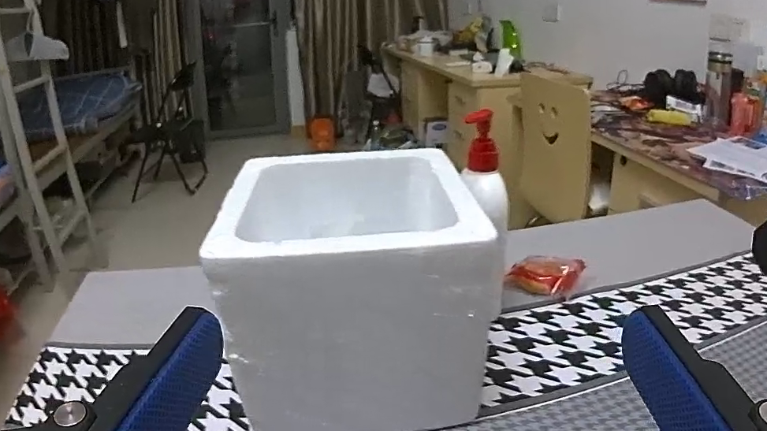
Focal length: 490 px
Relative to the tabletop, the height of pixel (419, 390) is 4.7 cm.
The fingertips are 21.2 cm off the tabletop.
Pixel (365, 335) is 10.0 cm above the tabletop.
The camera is 28.9 cm above the tabletop.
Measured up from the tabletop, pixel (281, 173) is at 15.0 cm.
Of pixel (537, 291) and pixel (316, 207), pixel (537, 291) is lower.
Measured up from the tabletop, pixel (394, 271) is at 14.4 cm.
